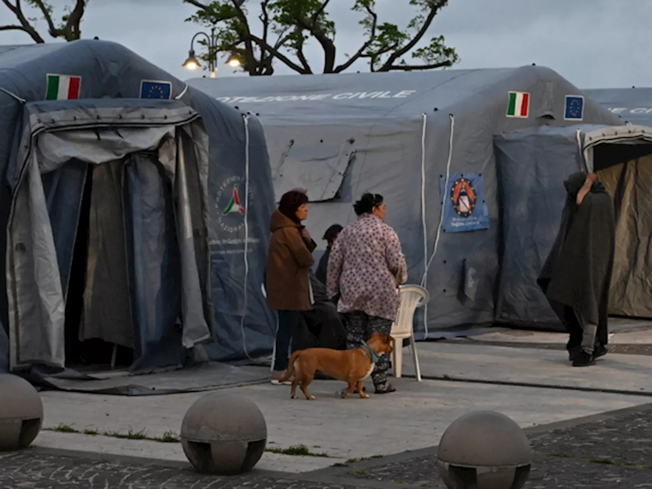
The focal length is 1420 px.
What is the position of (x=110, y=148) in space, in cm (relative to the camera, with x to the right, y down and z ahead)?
(-171, -76, 1128)

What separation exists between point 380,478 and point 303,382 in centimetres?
307

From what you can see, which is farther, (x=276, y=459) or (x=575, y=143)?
(x=575, y=143)

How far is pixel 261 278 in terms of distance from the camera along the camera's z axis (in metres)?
13.0

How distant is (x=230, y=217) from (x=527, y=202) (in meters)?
4.55

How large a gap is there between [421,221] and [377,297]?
481cm

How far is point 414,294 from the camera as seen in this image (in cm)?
1165

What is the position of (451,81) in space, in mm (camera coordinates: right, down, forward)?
(1480, -1927, 16731)

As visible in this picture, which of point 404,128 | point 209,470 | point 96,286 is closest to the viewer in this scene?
point 209,470

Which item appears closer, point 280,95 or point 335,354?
point 335,354

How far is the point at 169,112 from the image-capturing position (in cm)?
1168

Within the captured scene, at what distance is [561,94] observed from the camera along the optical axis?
16947 millimetres

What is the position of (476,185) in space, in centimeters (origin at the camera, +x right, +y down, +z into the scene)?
(168, -67, 1588)

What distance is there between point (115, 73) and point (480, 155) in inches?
213

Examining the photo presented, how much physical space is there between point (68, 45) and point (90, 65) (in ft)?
0.81

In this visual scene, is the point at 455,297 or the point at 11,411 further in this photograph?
the point at 455,297

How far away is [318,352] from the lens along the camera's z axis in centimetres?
1022

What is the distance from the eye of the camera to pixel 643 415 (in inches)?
375

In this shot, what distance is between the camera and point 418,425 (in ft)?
30.0

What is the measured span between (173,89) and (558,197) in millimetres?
5378

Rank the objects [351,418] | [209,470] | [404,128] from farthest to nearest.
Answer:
[404,128], [351,418], [209,470]

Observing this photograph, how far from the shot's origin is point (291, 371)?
10.5m

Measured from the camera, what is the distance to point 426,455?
25.8 feet
